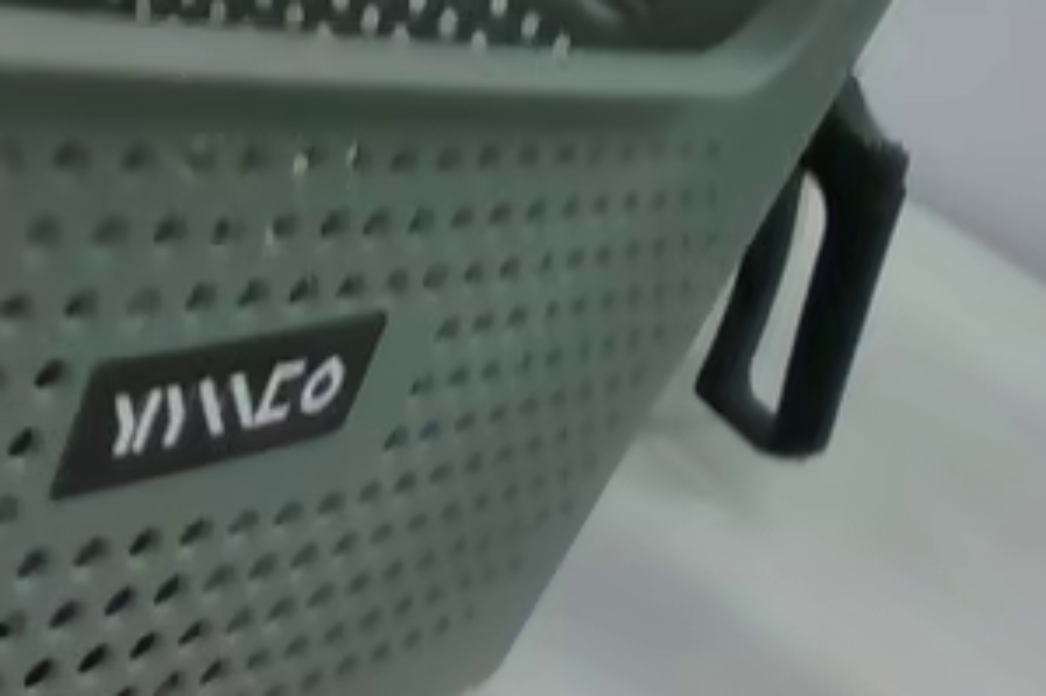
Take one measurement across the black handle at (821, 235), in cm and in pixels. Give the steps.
Real size ≈ 9.9 cm
Edges: (752, 444), (865, 105)
Size in the image = √((865 - 752)² + (444 - 105)²) = 357 px
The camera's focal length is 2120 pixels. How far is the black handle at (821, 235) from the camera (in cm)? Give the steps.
Depth = focal length · real size / size in the image = 2120 · 9.9 / 357 = 58.8 cm
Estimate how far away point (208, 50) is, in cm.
24.4
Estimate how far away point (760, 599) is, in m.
0.555
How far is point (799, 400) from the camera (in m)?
0.583
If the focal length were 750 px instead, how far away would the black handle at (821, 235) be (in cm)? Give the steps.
Depth = focal length · real size / size in the image = 750 · 9.9 / 357 = 20.8 cm
